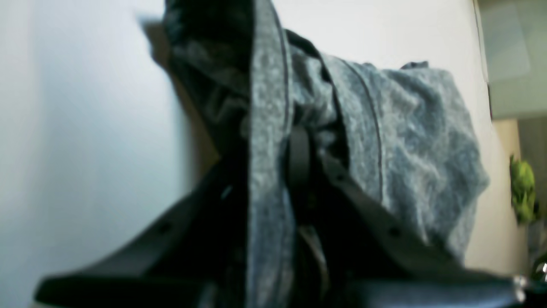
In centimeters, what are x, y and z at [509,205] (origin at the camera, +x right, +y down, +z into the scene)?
(63.6, 13.4, 62.7)

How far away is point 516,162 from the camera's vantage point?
2.316 ft

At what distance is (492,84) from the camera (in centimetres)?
55.9

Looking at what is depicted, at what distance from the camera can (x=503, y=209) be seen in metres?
0.57

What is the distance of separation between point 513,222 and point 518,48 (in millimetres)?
460

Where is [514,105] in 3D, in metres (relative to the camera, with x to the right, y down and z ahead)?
(0.551, -0.120, 0.530)

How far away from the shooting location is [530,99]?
0.51 meters

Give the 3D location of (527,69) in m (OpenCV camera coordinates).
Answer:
(0.568, -0.197, 0.517)

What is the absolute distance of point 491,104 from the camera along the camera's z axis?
562 mm

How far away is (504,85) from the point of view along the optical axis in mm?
545

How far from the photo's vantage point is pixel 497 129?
585mm

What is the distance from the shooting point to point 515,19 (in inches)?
21.22

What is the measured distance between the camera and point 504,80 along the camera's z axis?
0.55 meters
